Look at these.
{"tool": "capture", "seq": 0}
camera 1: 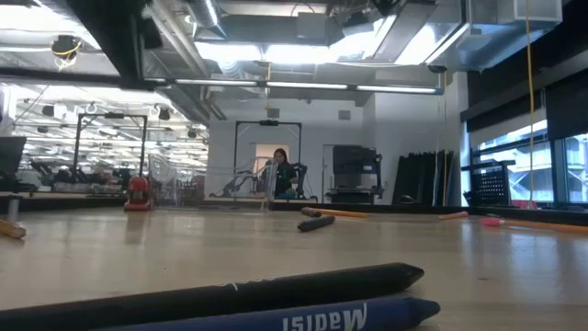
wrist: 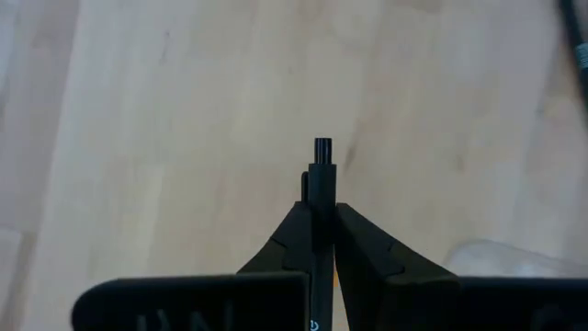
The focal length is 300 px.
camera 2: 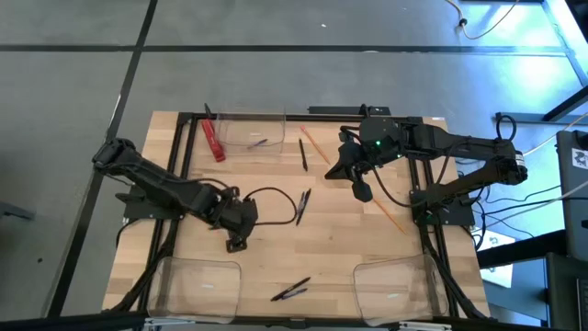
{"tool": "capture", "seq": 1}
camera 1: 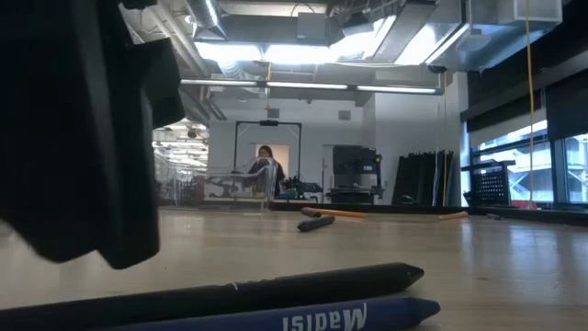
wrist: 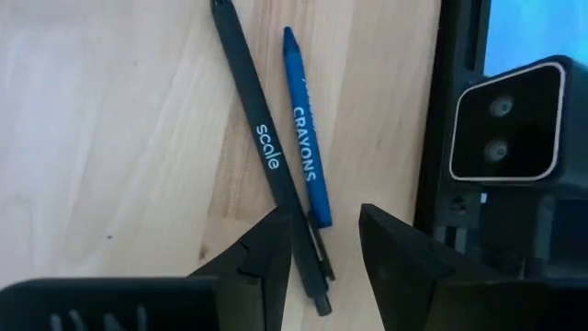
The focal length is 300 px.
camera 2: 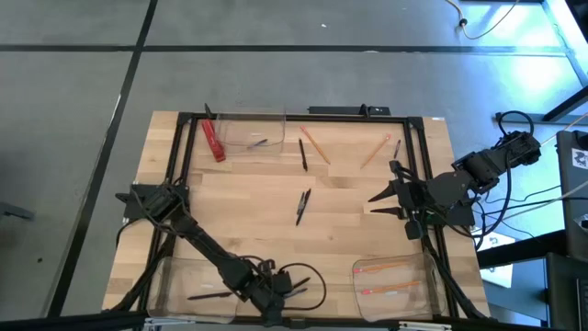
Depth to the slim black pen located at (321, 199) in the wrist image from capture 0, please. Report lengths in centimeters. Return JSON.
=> {"answer_cm": 10.1}
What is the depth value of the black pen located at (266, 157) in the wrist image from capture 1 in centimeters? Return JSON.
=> {"answer_cm": 12.0}
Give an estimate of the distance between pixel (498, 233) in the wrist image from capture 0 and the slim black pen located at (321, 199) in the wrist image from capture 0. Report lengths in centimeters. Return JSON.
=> {"answer_cm": 21.4}
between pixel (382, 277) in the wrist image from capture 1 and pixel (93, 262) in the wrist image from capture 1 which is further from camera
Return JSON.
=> {"answer": "pixel (93, 262) in the wrist image from capture 1"}
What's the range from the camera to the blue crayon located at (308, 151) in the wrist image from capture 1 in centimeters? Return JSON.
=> {"answer_cm": 12.5}
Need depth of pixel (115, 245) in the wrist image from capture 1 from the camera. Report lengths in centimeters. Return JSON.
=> {"answer_cm": 11.0}
